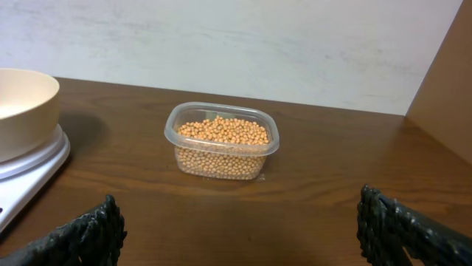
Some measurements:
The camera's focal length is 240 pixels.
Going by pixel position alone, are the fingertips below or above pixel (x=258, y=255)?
Above.
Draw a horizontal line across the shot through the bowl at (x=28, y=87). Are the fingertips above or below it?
Below.
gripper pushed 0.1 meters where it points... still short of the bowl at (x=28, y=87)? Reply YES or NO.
YES.
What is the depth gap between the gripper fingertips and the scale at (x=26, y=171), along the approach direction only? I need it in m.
Approx. 0.16 meters.
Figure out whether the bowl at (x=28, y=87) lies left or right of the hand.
Left.
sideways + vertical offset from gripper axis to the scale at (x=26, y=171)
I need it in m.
0.25 meters to the left and 0.09 meters down.
